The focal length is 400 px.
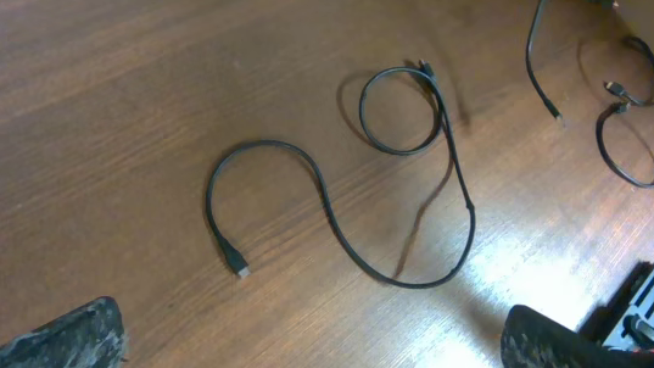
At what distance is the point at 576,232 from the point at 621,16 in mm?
482

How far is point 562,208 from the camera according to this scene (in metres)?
0.58

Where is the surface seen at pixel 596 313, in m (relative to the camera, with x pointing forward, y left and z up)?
(0.543, -0.368, -0.177)

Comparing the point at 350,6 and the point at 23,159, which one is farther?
the point at 350,6

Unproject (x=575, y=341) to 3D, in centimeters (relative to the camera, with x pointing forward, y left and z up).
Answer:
(7.4, -4.7, -3.0)

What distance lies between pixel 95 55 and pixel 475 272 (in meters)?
0.52

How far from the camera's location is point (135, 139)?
1.388 feet

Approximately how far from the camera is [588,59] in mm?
695

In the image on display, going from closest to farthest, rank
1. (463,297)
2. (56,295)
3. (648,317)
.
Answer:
1. (56,295)
2. (463,297)
3. (648,317)

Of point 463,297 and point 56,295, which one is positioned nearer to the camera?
point 56,295

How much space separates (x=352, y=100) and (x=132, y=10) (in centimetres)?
28.9

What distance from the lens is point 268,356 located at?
402mm

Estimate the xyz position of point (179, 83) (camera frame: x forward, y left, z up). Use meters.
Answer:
(0.457, 0.172, 0.117)

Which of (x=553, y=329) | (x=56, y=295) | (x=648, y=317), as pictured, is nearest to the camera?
(x=553, y=329)

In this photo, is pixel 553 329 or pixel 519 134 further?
pixel 519 134

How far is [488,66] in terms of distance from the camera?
615 millimetres

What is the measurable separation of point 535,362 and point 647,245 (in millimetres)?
691

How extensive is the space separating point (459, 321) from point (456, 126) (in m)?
0.26

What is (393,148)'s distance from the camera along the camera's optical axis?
0.52 m

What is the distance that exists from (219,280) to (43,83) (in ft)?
0.92

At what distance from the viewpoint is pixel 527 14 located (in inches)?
26.80

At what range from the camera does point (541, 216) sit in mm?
561

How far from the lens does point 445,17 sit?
618 millimetres
